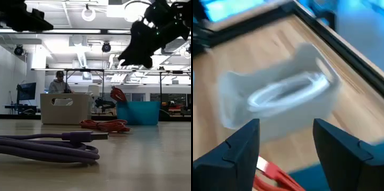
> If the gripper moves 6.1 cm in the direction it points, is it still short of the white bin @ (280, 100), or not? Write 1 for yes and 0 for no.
1
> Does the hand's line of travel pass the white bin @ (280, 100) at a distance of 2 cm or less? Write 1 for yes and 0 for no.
0
